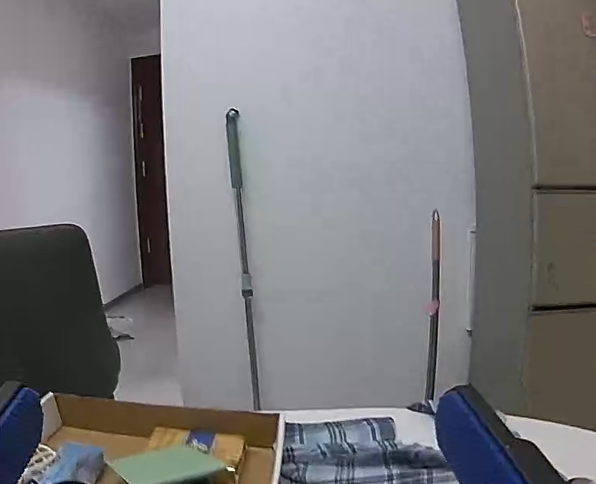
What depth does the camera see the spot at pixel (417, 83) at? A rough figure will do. Approx. 53 inches.
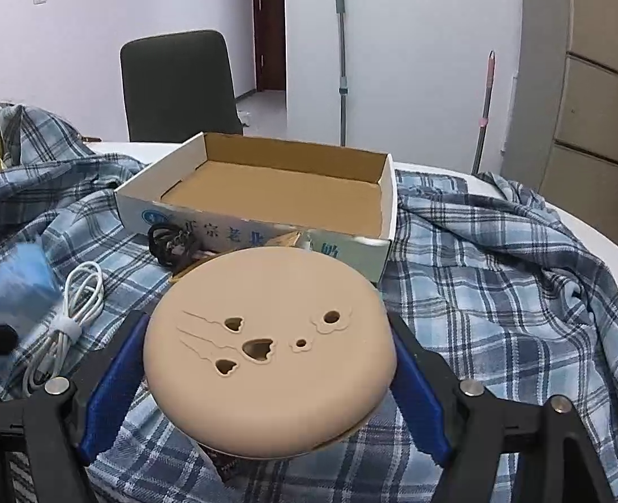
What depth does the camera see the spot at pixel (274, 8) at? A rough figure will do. Approx. 129 inches.
